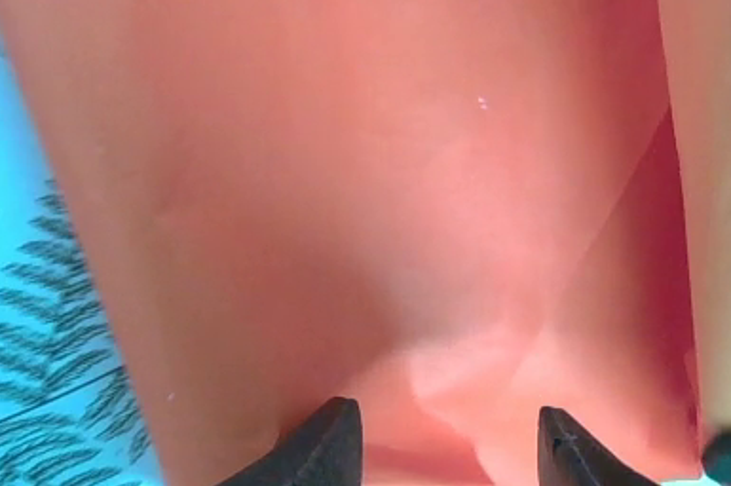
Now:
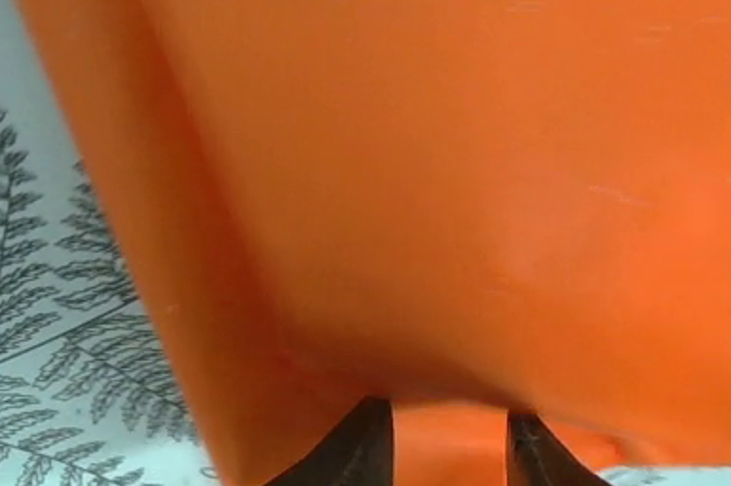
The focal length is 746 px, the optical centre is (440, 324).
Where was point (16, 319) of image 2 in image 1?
[70, 357]
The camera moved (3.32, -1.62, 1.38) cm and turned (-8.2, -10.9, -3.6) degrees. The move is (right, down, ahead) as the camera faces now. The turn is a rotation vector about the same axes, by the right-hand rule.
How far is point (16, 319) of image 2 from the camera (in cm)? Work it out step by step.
Match in image 1: (70, 357)
Lens distortion: small
With the camera's turn undone = (70, 357) rotated by (8.2, 10.9, 3.6) degrees = (234, 234)
Parallax in x = 234 - 16 = 218 px
Pixels from centre = 234 - 440 = -206 px
Depth = (focal length × move right - pixels from centre × move ahead) / parallax = (746 × 3.32 - (-206) × 1.38) / 218 = (2476.72 - (-284.28)) / 218 = 2761 / 218 = 12.7 cm
